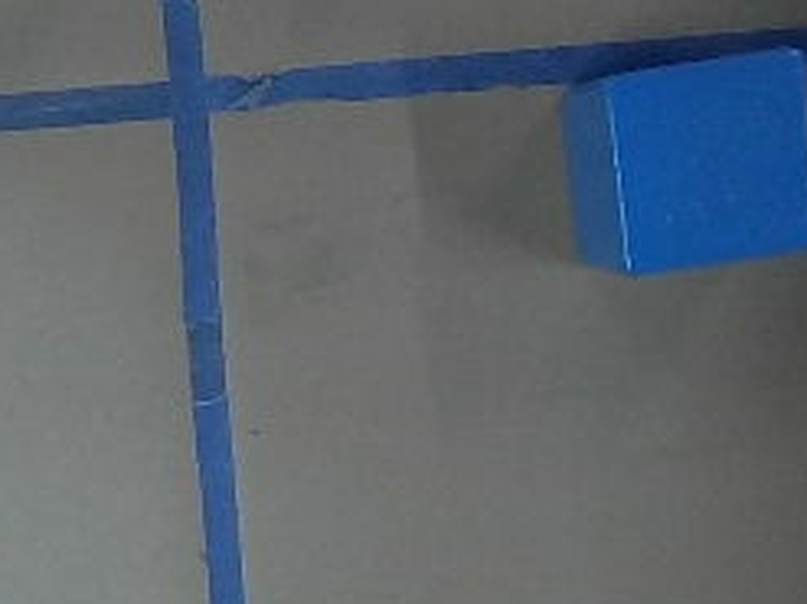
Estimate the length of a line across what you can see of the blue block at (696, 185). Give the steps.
Actual span: about 4.9 cm
Opposite edges: (679, 67), (708, 267)
Apparent span = sqrt((708 - 679)^2 + (267 - 67)^2) = 202 px
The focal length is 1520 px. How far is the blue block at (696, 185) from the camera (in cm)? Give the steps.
Distance from the camera = focal length * actual span / apparent span = 1520 * 4.9 / 202 = 36.9 cm
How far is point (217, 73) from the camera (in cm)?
41.6
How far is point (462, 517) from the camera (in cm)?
44.1
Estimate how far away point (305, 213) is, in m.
0.424
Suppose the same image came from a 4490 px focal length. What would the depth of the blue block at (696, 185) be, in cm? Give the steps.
Distance from the camera = focal length * actual span / apparent span = 4490 * 4.9 / 202 = 108.9 cm
